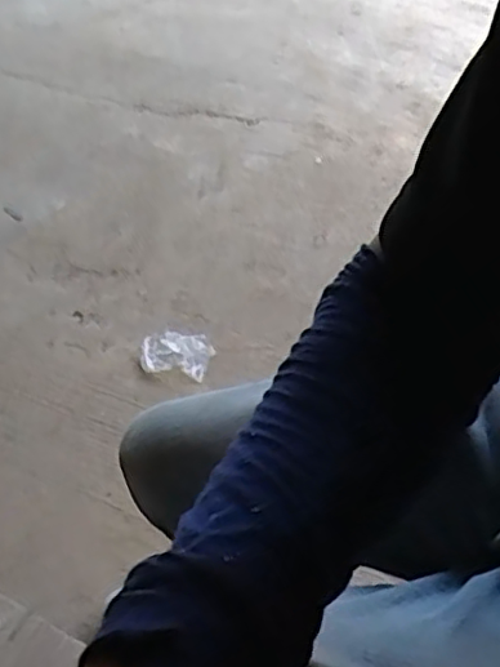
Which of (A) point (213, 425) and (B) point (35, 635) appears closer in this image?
(B) point (35, 635)

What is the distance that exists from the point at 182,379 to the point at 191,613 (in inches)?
39.31

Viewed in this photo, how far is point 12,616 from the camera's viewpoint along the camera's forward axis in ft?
1.409

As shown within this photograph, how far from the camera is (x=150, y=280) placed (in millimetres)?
1415

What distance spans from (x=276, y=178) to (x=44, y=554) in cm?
98.7

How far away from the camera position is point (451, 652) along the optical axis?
0.393 metres

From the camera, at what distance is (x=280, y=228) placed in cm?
154.4

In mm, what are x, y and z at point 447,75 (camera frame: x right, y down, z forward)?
(528, -696, 2111)

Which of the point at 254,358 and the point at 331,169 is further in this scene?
the point at 331,169

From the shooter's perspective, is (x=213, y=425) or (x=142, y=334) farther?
(x=142, y=334)

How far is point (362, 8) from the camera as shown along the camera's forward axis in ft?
8.041

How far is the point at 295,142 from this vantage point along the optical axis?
5.941 ft

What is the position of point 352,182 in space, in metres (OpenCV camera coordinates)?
(0.223, -0.335, 1.709)

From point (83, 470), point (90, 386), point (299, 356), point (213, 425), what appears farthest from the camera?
point (90, 386)

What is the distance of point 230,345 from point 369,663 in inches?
36.80

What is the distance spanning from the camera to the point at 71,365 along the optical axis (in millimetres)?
1228

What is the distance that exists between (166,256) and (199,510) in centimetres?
121.1

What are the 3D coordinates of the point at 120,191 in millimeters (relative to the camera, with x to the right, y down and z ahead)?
(-280, -305, 1600)

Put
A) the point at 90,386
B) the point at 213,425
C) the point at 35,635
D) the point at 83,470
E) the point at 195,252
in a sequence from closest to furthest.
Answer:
the point at 35,635 < the point at 213,425 < the point at 83,470 < the point at 90,386 < the point at 195,252

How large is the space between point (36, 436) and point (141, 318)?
12.49 inches

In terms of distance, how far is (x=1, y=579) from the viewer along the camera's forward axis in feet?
3.107

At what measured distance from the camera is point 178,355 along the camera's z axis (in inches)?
48.82

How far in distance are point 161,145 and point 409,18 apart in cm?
110.9
